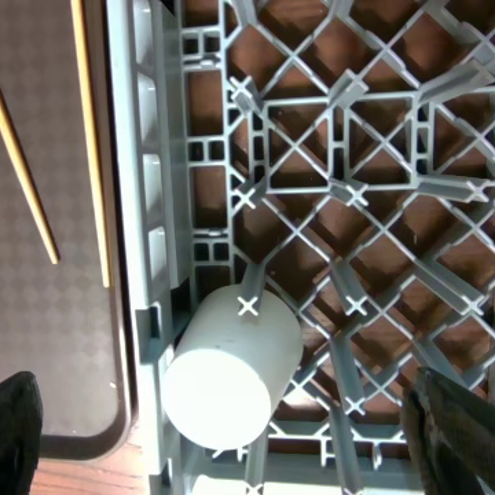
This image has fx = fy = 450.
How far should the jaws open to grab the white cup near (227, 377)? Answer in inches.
2.4 inches
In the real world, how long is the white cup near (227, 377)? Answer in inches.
3.7 inches
